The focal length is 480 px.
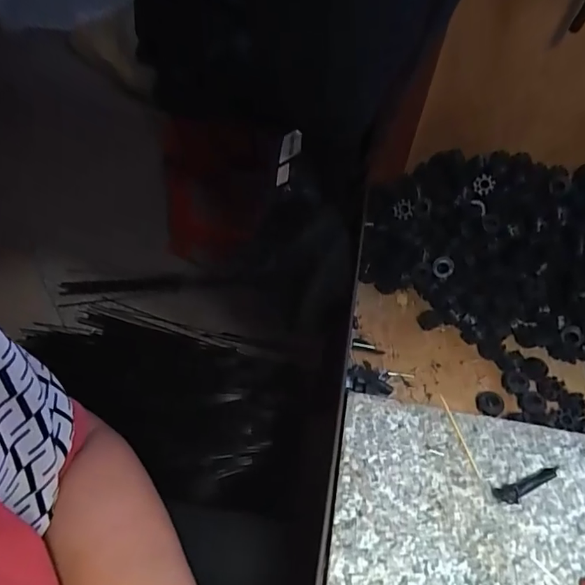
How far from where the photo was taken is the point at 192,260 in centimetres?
149.5

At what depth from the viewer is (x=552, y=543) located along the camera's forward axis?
0.987 feet

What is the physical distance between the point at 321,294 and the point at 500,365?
30.15 inches

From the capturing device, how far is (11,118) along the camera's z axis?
4.859ft

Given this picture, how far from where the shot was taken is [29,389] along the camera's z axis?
0.250 metres

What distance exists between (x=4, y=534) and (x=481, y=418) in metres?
0.300

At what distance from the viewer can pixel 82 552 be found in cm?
26.2

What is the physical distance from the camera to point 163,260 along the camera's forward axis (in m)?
1.503

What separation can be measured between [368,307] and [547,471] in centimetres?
18.6

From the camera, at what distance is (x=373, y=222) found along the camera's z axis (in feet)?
1.554

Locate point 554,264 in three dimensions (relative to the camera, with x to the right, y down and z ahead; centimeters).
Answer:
(22.9, -2.4, 41.8)

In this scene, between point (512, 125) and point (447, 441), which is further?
point (512, 125)

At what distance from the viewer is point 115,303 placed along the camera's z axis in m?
1.419

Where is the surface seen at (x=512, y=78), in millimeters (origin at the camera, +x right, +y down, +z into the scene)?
(185, -180, 402)

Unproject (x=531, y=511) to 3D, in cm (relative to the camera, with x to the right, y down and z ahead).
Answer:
(15.6, 14.2, 31.1)

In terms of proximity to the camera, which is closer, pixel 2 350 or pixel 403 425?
pixel 2 350

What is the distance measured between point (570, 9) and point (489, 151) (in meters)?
0.125

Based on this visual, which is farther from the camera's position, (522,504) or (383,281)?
(383,281)

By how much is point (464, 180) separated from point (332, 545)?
33.3cm

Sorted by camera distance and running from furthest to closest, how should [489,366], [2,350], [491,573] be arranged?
1. [489,366]
2. [491,573]
3. [2,350]

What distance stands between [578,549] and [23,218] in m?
1.670

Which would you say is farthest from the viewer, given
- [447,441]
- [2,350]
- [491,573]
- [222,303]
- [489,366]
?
[222,303]

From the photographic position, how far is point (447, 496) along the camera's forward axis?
313 millimetres
